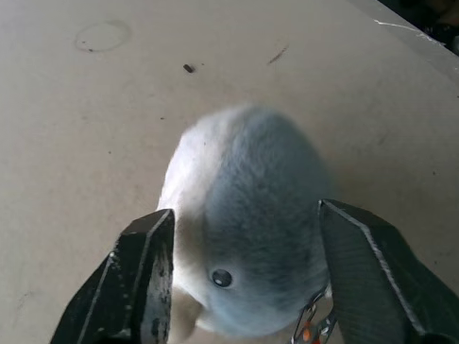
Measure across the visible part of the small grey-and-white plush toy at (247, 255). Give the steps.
True size ~ 7.1 cm
Endpoints: (240, 105), (252, 337)
Apparent size = sqrt((252 - 240)**2 + (337 - 105)**2) = 232 px
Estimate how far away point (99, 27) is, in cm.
28.7
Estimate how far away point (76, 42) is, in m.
0.277
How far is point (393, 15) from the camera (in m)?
0.263
